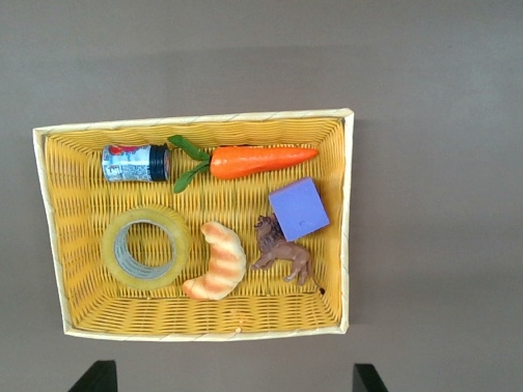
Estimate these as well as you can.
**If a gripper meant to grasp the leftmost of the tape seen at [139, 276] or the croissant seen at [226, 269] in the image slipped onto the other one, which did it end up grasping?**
The croissant.

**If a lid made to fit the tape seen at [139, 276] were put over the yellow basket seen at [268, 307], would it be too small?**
Yes.

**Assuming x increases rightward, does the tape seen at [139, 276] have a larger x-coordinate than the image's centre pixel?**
No.

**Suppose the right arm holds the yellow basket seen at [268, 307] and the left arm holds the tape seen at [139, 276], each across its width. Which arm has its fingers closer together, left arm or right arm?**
Left arm.

